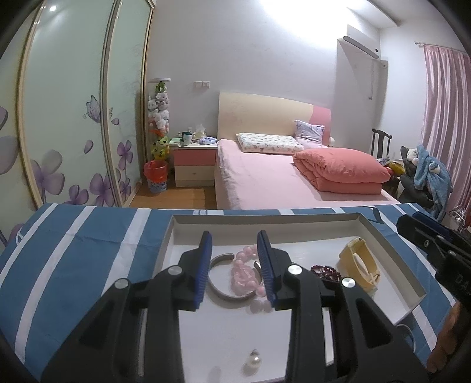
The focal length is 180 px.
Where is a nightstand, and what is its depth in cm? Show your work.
Pixel: (195, 160)
Edge pixels: (194, 143), (195, 186)
Apparent span = √((195 - 194)² + (186 - 143)²) = 43 px
Real span ≈ 45.9 cm
Distance = focal length × real span / apparent span = 180 × 45.9 / 43 = 192.1 cm
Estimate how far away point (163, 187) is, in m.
1.793
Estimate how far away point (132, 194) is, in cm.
164.0
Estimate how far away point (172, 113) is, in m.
1.842
